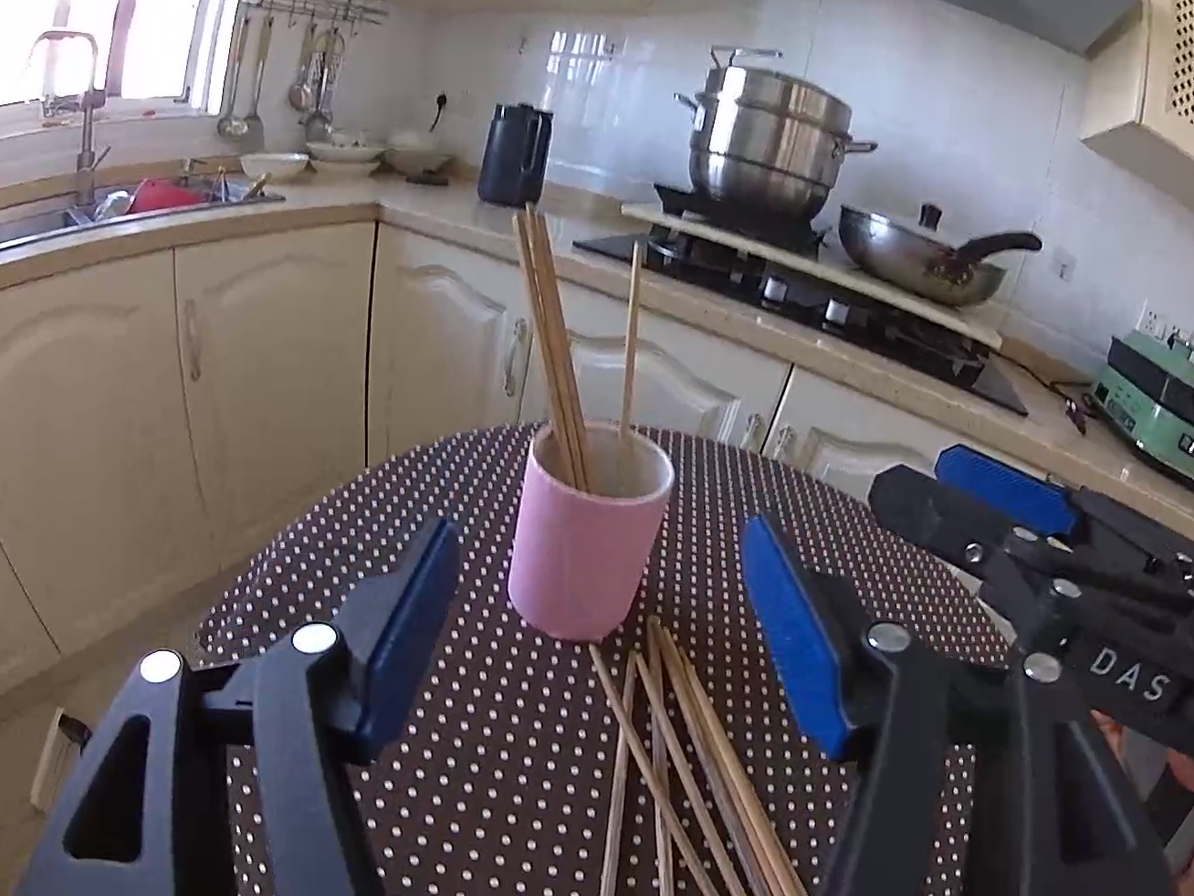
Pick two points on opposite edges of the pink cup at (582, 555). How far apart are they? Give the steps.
Physical span ≈ 13.1 cm
Edge pixels: (566, 639), (609, 425)
Apparent span = √((609 - 566)² + (639 - 425)²) = 218 px
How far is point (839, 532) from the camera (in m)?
0.466
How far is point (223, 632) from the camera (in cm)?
24.5
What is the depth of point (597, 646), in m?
0.311
